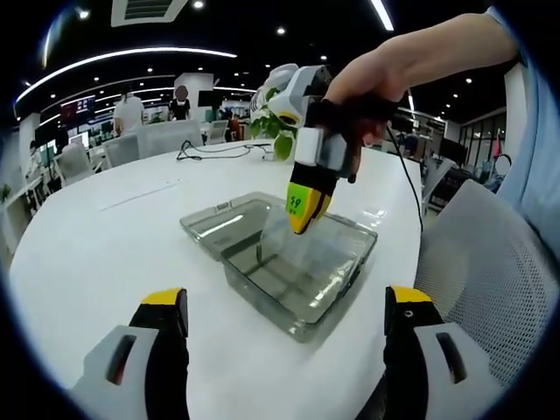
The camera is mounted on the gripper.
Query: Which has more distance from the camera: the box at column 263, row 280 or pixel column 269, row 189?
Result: pixel column 269, row 189
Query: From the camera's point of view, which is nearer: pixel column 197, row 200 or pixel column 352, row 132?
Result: pixel column 352, row 132
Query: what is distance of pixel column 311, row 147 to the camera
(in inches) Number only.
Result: 6
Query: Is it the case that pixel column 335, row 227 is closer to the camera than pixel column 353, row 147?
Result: nope
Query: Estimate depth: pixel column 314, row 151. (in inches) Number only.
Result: 6
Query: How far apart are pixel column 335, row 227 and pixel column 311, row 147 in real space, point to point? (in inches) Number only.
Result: 6
